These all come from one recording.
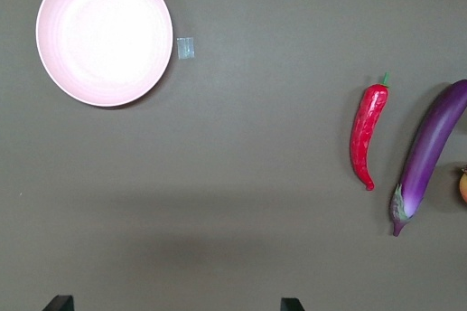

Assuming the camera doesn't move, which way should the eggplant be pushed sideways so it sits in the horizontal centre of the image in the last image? left
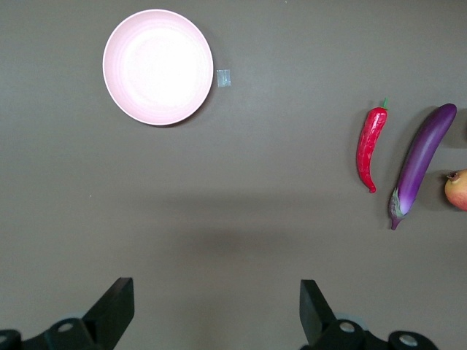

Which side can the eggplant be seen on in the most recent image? right
